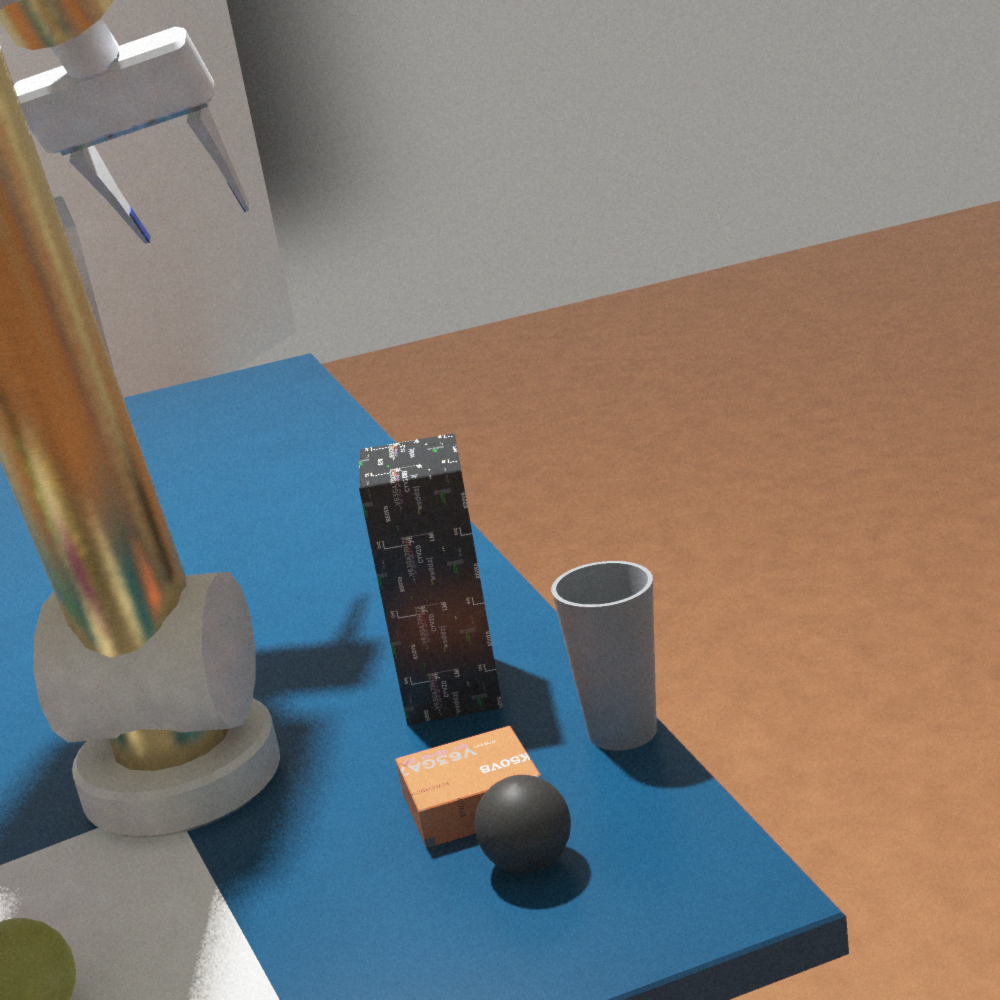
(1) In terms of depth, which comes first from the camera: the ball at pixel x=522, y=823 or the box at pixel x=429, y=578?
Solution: the ball
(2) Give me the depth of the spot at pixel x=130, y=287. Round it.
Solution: 493 cm
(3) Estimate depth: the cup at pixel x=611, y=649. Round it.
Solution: 92 cm
